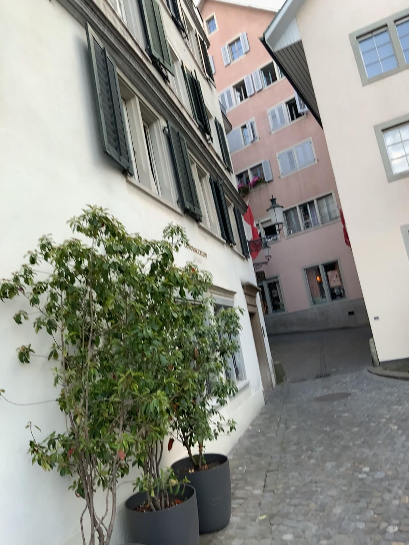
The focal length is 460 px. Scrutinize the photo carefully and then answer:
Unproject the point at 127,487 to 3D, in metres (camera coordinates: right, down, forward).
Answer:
(-0.57, 1.58, 3.33)

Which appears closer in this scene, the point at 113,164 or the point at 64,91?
the point at 64,91

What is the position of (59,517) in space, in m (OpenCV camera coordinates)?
(-0.93, 1.58, 2.93)

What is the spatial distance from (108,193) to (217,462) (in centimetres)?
271

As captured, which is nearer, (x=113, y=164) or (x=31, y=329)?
(x=31, y=329)

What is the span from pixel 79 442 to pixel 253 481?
8.97 ft

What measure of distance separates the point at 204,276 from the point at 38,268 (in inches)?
46.1

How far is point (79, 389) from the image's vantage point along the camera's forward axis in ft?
9.18

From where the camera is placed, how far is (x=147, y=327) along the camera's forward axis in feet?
8.85

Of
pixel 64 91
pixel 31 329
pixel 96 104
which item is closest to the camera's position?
pixel 31 329

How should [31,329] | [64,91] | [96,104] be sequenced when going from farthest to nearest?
1. [96,104]
2. [64,91]
3. [31,329]

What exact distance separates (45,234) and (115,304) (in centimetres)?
105

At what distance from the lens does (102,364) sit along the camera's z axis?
2.75 meters

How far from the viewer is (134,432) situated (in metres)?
2.60

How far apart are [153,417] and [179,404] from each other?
2.29 feet

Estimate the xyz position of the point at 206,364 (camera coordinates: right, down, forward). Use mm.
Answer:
(10, 725, 3549)

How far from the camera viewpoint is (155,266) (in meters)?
3.00

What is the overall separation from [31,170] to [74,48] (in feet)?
5.69

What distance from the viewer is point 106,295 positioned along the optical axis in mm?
2695

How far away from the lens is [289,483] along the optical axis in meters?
4.58

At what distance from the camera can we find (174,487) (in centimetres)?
357

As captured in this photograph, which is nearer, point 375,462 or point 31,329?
point 31,329

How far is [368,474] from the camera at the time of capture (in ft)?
14.8
